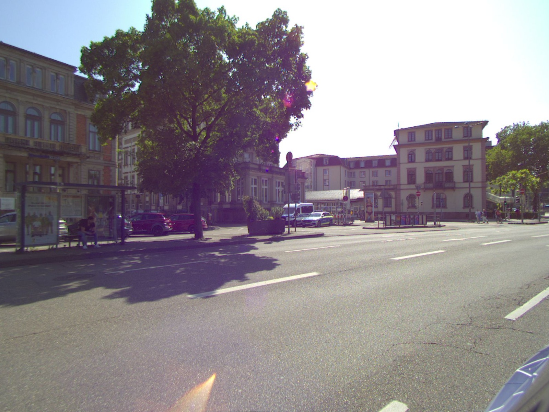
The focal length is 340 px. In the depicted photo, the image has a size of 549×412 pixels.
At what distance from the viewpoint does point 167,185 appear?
15051 mm

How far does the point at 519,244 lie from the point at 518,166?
68265 millimetres

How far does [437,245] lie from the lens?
13210 mm

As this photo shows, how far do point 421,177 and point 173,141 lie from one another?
56091mm

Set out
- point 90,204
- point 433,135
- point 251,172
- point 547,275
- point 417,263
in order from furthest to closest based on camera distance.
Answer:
1. point 433,135
2. point 251,172
3. point 90,204
4. point 417,263
5. point 547,275

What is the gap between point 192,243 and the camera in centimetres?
1387

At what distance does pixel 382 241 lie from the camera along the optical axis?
1521 centimetres

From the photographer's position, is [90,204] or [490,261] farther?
[90,204]

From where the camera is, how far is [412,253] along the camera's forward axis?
10.9m

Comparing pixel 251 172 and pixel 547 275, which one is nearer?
pixel 547 275

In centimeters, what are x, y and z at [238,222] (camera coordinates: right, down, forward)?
(-437, 196, 4081)

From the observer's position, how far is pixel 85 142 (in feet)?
98.3

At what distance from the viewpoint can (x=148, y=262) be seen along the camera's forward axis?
946 cm

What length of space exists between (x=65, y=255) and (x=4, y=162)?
18252mm

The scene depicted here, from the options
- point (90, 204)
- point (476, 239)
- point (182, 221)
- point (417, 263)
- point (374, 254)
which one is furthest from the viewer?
point (182, 221)

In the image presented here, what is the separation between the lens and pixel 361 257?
10.1 metres

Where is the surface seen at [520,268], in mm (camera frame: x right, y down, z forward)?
(5730, 1400, 8359)

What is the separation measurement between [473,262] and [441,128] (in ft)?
195

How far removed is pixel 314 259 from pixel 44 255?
8.36 meters

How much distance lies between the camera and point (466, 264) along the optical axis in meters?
8.90

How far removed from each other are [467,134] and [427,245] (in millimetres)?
55654

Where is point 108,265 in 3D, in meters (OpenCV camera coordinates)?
(-4.50, 1.55, 9.01)
